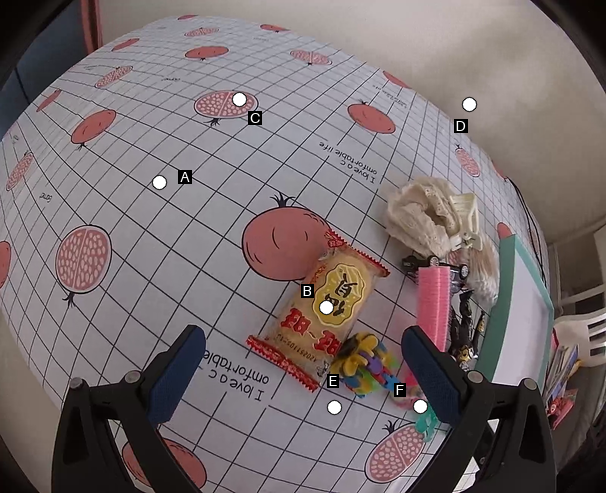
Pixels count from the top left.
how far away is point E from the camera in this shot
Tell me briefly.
Depth: 14.9 cm.
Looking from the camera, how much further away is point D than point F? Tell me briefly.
16.3 cm, approximately.
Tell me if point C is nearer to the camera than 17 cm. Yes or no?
No.
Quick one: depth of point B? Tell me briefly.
14.3 cm, roughly.
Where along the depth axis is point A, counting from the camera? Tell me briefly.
That's 16.5 cm.
